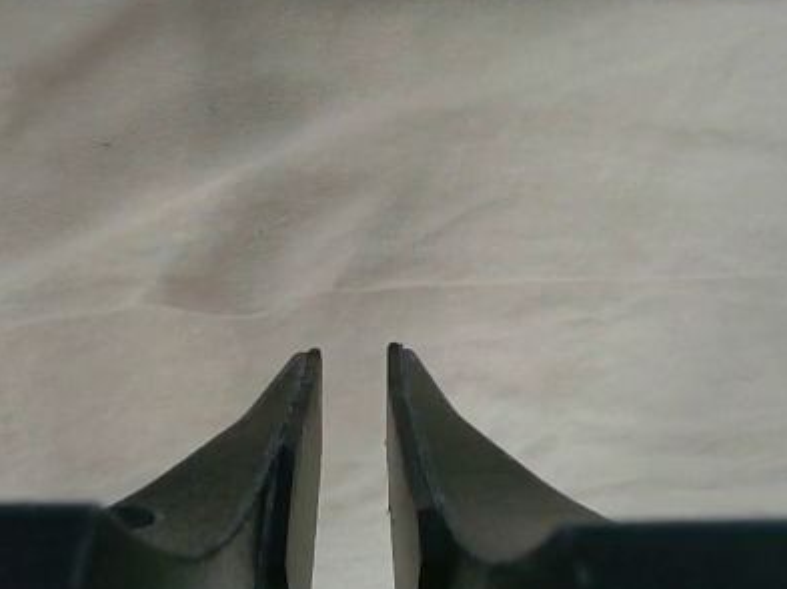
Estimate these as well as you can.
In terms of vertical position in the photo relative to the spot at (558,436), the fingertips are further up.
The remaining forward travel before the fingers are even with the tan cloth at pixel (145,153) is 5.0 centimeters.
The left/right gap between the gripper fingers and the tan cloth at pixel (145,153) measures 4.6 centimeters to the left.
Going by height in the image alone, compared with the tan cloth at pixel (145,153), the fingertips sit lower.
